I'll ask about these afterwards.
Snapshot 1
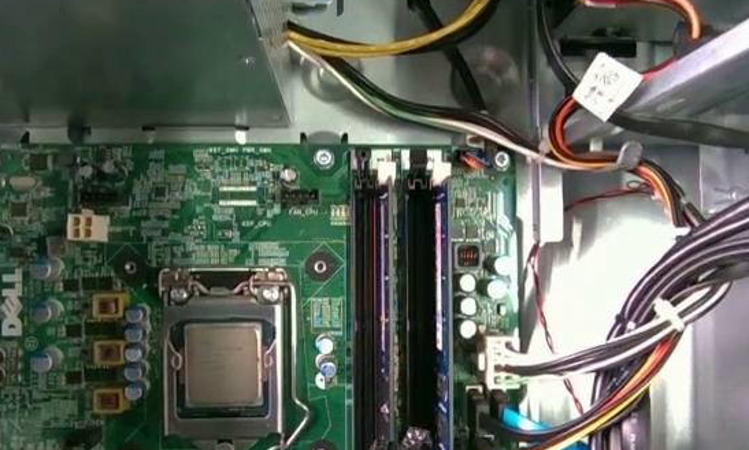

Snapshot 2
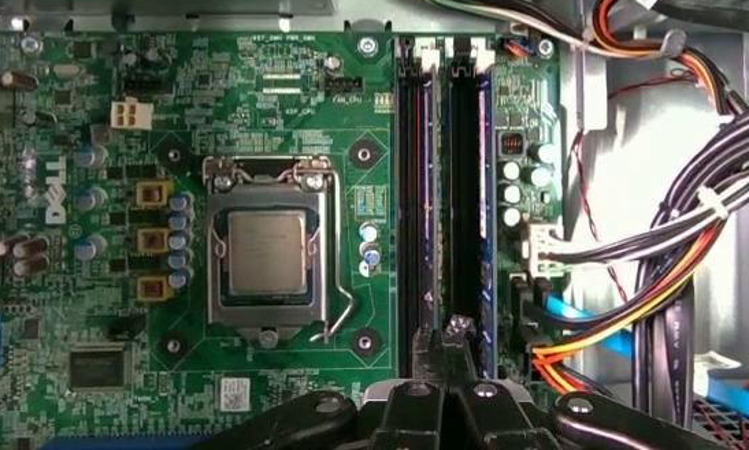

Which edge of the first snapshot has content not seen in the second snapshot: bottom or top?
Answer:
Top.
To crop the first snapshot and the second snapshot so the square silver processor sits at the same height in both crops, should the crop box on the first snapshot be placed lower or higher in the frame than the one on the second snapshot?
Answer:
Lower.
